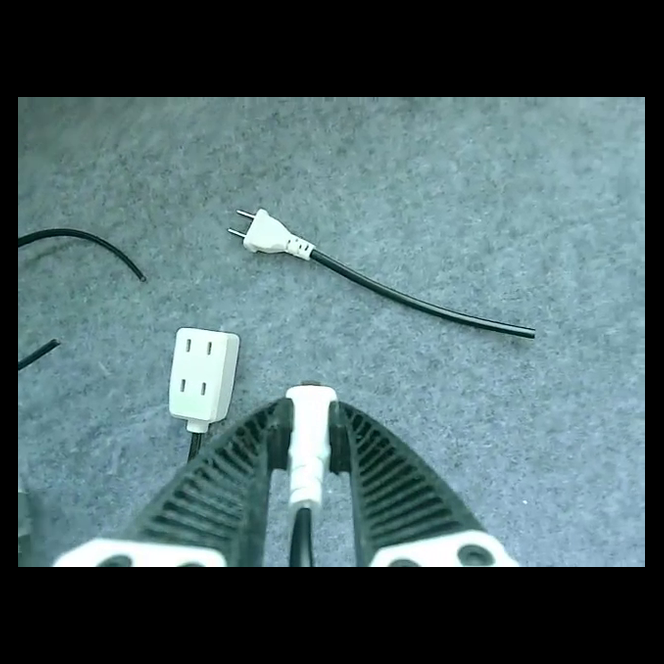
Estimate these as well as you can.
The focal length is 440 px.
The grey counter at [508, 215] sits 9.9 in from the camera.
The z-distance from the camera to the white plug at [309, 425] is 4.9 in.
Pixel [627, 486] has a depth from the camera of 8.9 in.
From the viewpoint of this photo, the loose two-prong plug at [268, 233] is 10.1 in away.
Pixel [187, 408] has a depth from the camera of 9.5 in.
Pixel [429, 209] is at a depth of 10.1 in.
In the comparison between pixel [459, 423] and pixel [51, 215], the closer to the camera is pixel [459, 423].
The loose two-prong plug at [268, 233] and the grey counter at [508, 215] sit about 5.4 in from each other.
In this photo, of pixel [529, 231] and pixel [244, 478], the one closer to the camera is pixel [244, 478].
